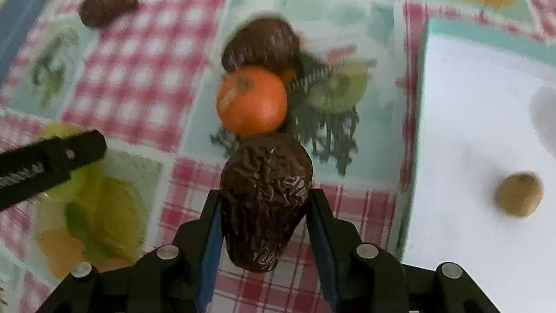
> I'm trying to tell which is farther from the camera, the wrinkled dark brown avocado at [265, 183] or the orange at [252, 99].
the orange
